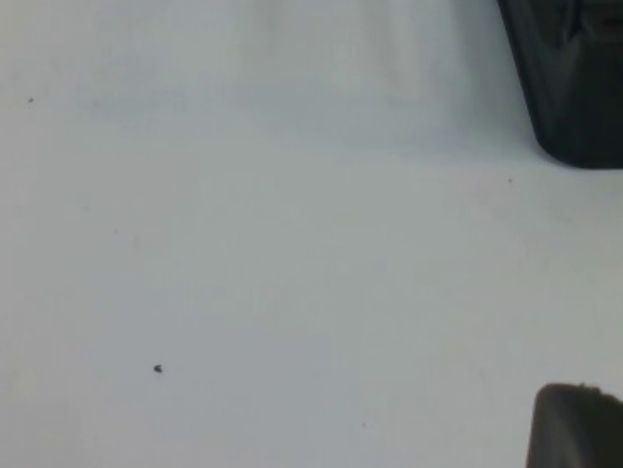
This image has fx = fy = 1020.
Looking through the camera, pixel (243, 159) is about 37.8 centimetres away.
Looking through the camera, pixel (155, 356) is about 31.1 centimetres away.
Pixel (211, 374) sits 30.5 centimetres from the camera.
From the camera's viewpoint, the closer of pixel (206, 10) and pixel (241, 388) is pixel (241, 388).
The camera's distance to pixel (142, 21) comes out to 44.9 centimetres.
